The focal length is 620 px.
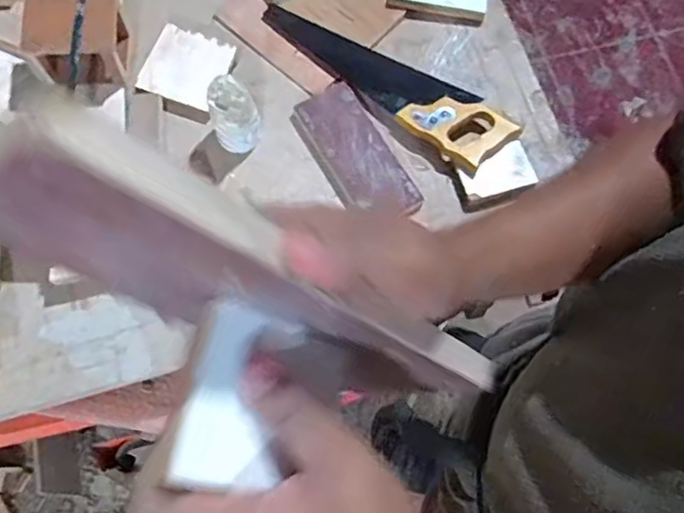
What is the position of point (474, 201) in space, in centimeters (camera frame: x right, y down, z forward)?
(17.8, -7.4, 83.2)

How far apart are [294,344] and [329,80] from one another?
2.279 feet

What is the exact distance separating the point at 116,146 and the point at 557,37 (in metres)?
1.70

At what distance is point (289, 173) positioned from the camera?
0.88m

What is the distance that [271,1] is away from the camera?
3.118ft

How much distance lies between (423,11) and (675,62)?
100.2 cm

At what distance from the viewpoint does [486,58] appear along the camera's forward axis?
932 mm

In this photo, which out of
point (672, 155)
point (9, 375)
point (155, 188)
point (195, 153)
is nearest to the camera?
point (155, 188)

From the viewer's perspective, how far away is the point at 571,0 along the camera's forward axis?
169.8 centimetres

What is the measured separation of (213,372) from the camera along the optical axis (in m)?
0.26

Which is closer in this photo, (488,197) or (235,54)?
(488,197)

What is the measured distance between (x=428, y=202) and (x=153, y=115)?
0.40 metres

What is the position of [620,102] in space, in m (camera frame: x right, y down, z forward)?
(0.708, -0.392, 1.578)

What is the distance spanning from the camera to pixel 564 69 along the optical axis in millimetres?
1623

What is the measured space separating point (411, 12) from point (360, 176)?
0.964 ft

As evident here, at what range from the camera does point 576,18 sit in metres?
1.68

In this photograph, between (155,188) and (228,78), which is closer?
(155,188)

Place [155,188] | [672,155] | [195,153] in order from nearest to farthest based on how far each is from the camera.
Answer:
[155,188], [672,155], [195,153]

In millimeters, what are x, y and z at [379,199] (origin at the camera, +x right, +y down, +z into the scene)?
(52, -78, 849)

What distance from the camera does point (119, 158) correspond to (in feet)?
0.63

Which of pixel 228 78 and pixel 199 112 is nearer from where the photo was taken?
pixel 228 78

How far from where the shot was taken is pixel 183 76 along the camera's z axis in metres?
0.90

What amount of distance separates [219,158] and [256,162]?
0.06 metres
